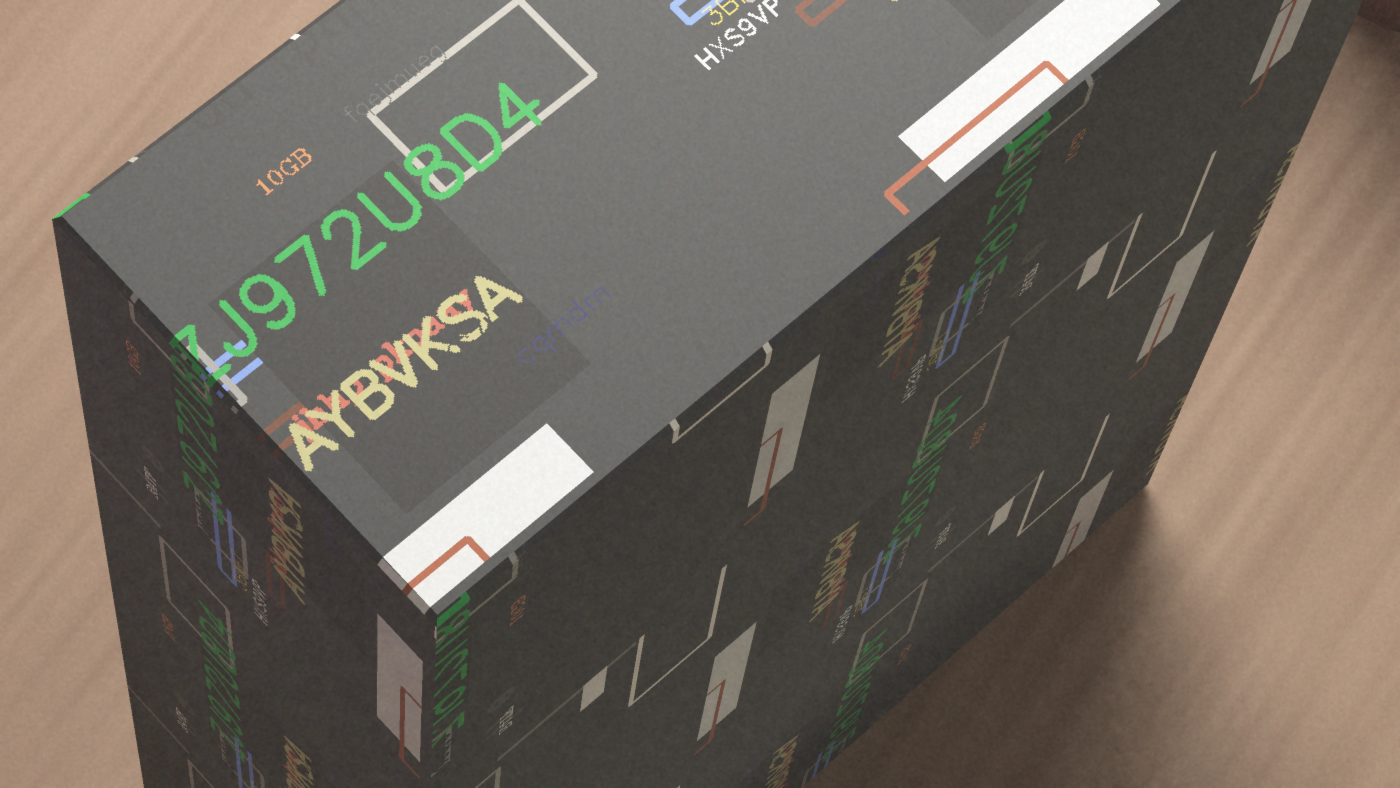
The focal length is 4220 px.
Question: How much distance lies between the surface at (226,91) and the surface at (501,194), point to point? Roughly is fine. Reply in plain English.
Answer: Best guess: 3 centimeters.

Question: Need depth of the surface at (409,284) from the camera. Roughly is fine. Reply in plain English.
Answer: Somewhere near 45 centimeters.

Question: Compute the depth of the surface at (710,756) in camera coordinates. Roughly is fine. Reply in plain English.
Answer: The camera is 59 centimeters from the surface at (710,756).

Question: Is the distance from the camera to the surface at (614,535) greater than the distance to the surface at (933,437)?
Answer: No

